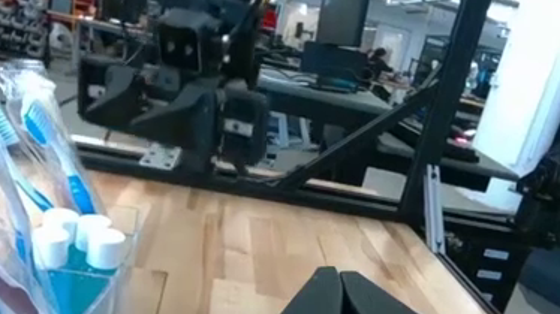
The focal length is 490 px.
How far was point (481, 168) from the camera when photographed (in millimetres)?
1079

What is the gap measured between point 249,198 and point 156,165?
14.7 centimetres

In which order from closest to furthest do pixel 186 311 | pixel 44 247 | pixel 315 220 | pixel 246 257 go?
pixel 44 247 < pixel 186 311 < pixel 246 257 < pixel 315 220

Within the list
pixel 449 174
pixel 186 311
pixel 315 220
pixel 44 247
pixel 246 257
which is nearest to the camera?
pixel 44 247

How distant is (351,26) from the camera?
3.764ft

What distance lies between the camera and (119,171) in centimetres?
72.3

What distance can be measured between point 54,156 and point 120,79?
12.8 cm

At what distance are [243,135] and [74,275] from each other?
7.42 inches

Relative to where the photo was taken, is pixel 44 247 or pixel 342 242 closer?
pixel 44 247

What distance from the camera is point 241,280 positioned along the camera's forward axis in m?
0.49

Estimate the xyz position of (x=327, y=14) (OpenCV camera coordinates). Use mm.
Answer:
(120, -356, 1253)

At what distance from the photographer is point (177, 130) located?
41.3cm

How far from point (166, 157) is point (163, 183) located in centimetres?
5.7

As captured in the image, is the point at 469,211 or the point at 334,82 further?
the point at 334,82

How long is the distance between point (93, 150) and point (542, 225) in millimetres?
751

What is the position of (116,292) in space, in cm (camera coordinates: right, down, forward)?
(-10.9, 9.0, 31.7)

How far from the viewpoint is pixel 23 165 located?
34.1cm

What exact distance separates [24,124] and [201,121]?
144mm

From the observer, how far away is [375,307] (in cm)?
8.3

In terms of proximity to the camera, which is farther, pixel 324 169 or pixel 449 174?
pixel 449 174

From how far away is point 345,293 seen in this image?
3.53 inches

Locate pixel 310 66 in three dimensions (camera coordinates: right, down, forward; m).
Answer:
(0.082, -0.234, 1.295)

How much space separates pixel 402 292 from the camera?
0.54 metres
